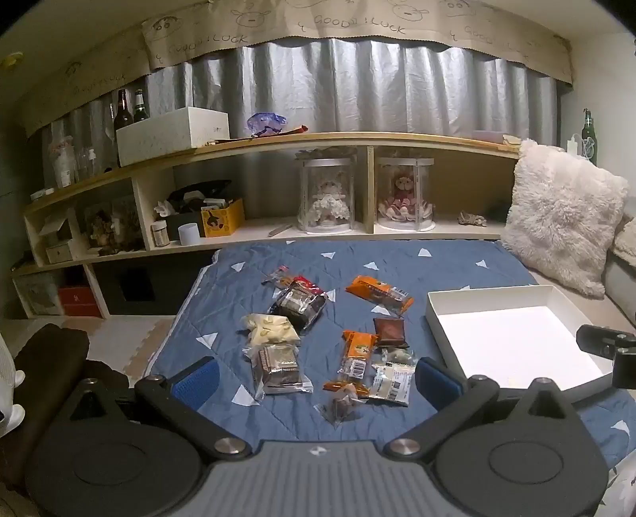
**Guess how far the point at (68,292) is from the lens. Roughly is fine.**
39in.

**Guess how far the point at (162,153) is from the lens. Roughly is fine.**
27in.

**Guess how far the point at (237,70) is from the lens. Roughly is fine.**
34in.

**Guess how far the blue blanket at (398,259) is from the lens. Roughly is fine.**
28in.

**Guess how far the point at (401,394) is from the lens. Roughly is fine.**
15in.

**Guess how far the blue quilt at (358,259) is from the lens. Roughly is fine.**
28in.

